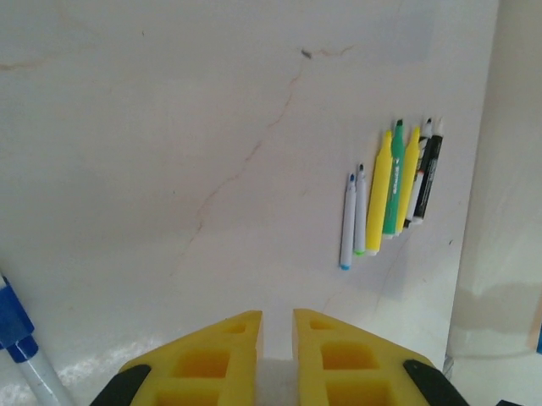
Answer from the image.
Operator: Which is farther out, pixel column 123, row 347 or pixel column 230, row 237?
Robot: Pixel column 230, row 237
Operator: Say the depth of pixel column 43, row 207. Measure in cm.
Robot: 13.8cm
Operator: How do pixel column 172, row 173 and pixel column 423, row 124 compare, which is closer to the camera?
Robot: Pixel column 172, row 173
Operator: Is pixel column 61, row 222 set back farther from the camera than pixel column 167, row 309? (yes/no)
Robot: No
